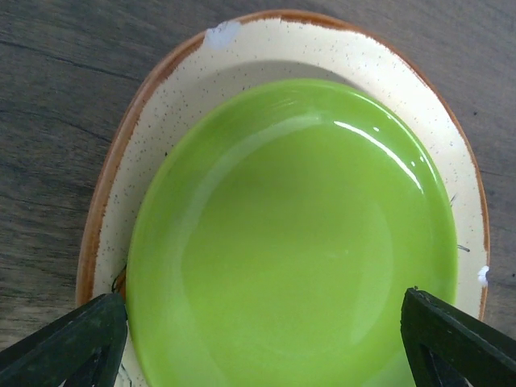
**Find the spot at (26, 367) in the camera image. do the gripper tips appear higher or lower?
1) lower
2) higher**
2

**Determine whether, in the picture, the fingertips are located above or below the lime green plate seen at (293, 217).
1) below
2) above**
1

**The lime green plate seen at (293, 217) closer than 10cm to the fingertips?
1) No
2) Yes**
2

